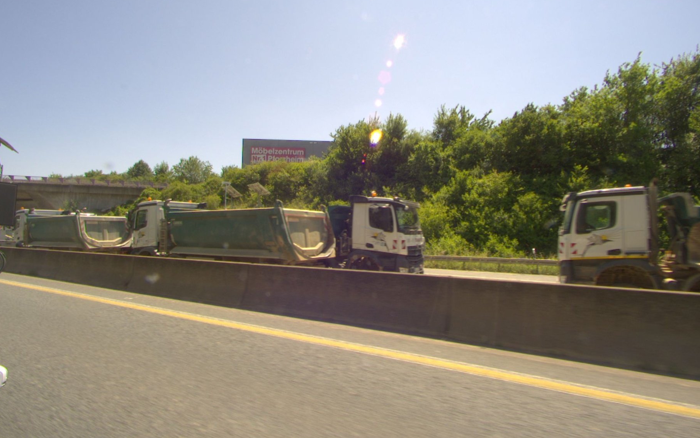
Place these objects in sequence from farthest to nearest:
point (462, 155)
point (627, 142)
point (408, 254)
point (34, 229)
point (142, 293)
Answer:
point (462, 155) > point (627, 142) > point (34, 229) > point (408, 254) > point (142, 293)

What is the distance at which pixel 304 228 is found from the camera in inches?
480

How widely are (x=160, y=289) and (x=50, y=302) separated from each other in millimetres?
2019

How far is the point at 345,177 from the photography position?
44443 mm

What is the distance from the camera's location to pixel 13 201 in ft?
60.9

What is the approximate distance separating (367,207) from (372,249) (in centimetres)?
141

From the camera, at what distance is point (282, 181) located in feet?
157

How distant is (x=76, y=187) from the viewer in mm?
59285

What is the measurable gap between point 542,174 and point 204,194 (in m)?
44.0

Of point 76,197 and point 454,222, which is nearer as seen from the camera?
point 454,222

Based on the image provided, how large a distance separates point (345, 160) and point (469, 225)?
759 inches

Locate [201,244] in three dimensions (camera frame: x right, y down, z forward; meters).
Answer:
(-5.30, 0.86, 13.40)

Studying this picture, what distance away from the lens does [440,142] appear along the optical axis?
35.8m

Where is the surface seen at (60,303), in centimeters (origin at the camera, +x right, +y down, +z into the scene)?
(-571, 160, 736)

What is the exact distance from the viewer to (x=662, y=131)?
2690 centimetres

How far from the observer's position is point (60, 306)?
7.12 metres

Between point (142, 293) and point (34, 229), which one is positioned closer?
point (142, 293)

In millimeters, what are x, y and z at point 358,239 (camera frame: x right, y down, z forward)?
(294, 689, 13116)

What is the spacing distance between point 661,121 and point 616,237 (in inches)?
990

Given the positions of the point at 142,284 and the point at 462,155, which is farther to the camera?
the point at 462,155

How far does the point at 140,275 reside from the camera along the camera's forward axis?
929 centimetres

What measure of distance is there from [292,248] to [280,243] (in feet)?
1.68

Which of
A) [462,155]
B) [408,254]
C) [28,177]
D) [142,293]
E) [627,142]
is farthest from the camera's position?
[28,177]
